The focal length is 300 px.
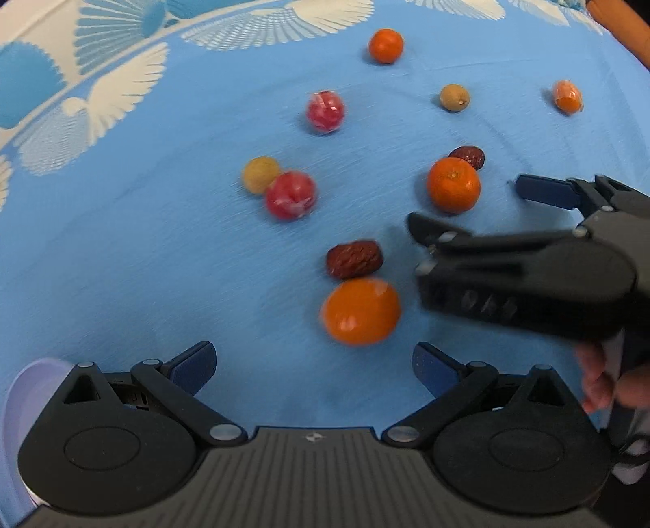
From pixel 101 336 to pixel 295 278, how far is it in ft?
0.465

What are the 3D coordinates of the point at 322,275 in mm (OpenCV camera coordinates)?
(3, 3, 167)

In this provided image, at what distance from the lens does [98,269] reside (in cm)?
18.4

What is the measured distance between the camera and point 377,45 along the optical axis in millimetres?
217

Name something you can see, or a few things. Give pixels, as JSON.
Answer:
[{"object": "pale purple plate", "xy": [16, 406]}]

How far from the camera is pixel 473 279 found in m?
0.093

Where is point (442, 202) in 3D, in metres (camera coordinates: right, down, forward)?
(0.076, -0.042, 0.169)

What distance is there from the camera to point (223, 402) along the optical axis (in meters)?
0.146

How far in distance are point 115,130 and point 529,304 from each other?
357 millimetres

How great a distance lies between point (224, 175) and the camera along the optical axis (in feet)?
0.652

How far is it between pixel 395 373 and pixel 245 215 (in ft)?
0.422

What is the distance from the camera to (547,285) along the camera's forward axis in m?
0.072

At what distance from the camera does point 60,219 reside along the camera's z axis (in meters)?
0.208

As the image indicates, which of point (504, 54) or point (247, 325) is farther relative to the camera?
point (504, 54)

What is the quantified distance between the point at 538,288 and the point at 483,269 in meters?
0.026

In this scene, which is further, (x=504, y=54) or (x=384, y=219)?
(x=504, y=54)

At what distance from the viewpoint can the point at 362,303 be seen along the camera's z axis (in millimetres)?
136
